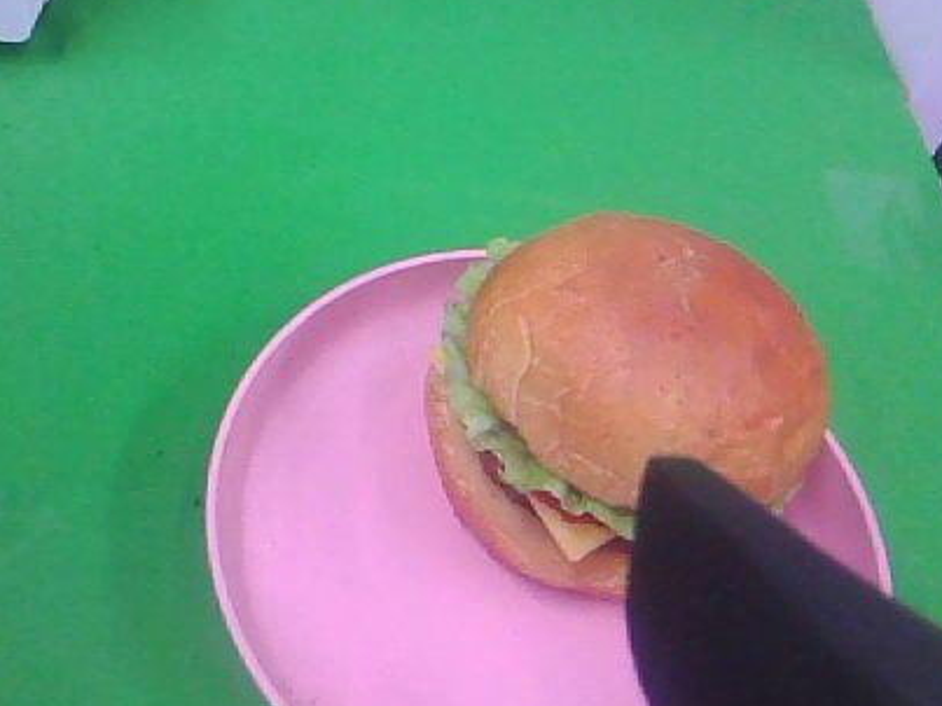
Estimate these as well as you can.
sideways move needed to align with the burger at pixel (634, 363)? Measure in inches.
3.7 inches to the right
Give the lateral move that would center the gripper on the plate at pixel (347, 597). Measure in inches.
0.8 inches to the right
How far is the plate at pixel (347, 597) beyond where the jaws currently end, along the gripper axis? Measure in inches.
about 7.9 inches
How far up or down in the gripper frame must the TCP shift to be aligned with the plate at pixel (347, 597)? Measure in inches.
6.6 inches down
